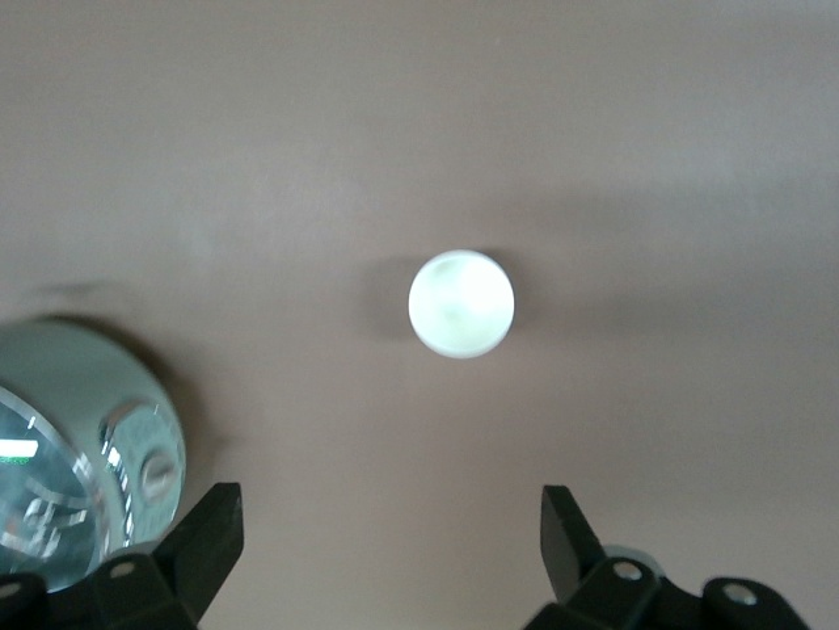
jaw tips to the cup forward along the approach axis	22cm
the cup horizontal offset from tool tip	right 4cm
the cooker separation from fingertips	30cm
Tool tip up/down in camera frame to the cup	up
